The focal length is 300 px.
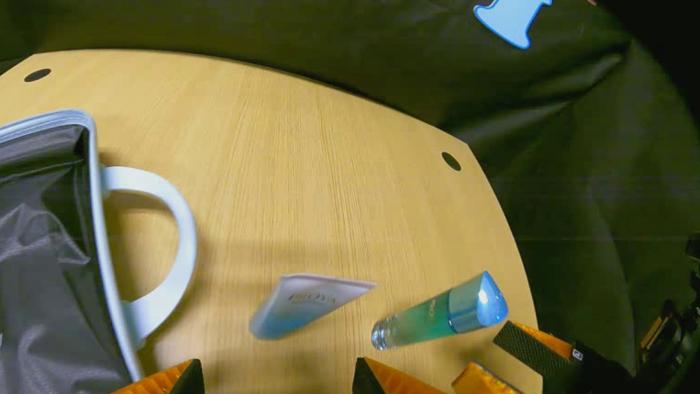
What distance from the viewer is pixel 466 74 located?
0.565 m

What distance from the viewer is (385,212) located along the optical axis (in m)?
0.395

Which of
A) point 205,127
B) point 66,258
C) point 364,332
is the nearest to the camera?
point 66,258

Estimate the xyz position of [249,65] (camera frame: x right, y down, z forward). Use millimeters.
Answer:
(-176, -302, 503)

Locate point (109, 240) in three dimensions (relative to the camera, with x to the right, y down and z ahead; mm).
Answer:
(-213, 35, 196)

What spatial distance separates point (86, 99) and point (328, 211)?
396 millimetres

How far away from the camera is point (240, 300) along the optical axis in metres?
0.225

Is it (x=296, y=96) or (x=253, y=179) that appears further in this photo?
(x=296, y=96)

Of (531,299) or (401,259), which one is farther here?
(531,299)

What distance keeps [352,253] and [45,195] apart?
33.0cm

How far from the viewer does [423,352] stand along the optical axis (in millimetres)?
291

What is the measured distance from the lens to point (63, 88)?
0.878 ft

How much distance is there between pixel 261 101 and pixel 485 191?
0.518 metres

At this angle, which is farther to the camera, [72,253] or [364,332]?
[364,332]

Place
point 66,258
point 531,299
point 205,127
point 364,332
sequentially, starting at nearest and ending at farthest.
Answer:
point 66,258 → point 364,332 → point 205,127 → point 531,299

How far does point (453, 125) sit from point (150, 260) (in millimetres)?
707

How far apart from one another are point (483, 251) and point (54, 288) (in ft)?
1.895

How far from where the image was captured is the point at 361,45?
0.494 metres

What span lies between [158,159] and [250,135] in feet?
0.422

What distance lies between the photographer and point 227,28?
0.421 metres

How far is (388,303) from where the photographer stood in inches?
11.80

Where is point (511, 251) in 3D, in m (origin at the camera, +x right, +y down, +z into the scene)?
(0.345, 0.107, 0.543)

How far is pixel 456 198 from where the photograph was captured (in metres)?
0.533
